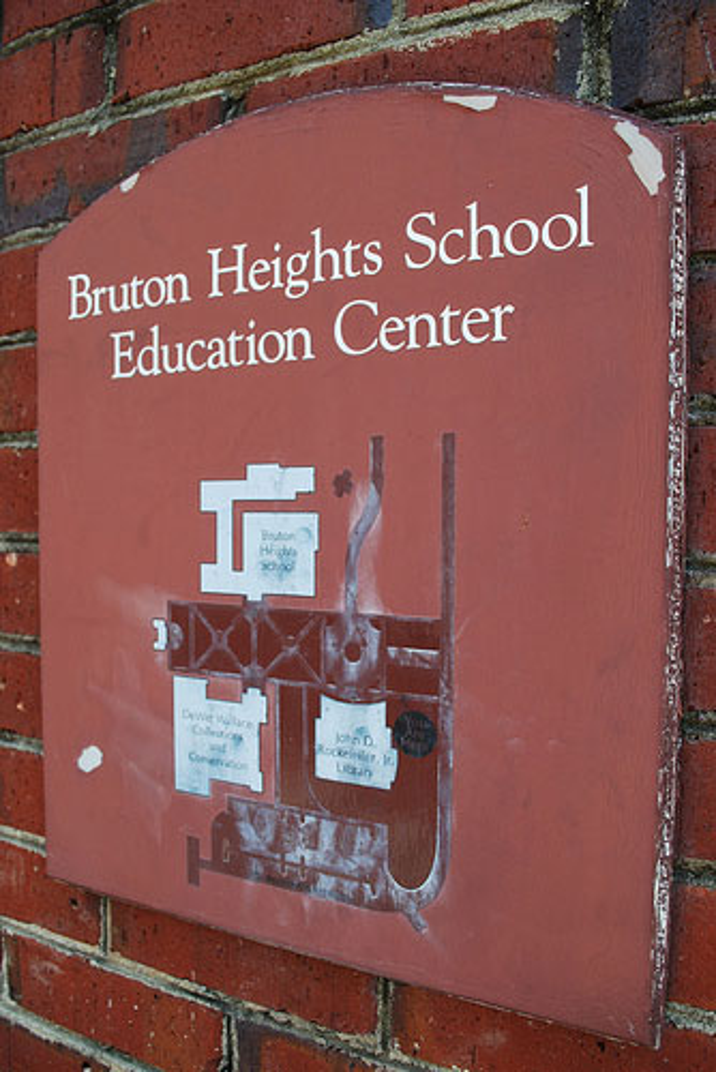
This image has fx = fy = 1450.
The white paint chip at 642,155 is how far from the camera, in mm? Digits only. 767
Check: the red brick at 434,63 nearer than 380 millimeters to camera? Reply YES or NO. NO
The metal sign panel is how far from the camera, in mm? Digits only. 852
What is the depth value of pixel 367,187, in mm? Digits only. 849
